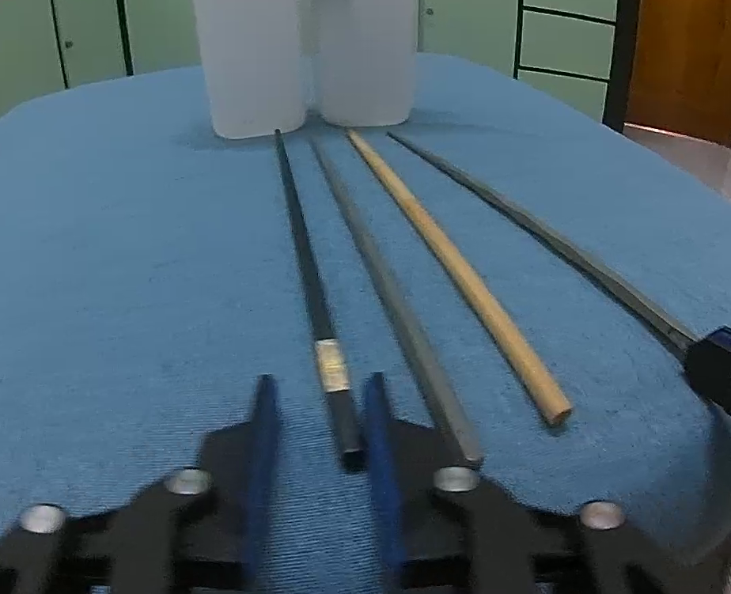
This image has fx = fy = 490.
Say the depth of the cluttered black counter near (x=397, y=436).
Not in frame
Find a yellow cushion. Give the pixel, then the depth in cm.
Can't see any yellow cushion
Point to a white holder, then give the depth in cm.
(x=304, y=42), 28.4 cm
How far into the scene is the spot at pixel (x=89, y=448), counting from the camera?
About 11.4 cm
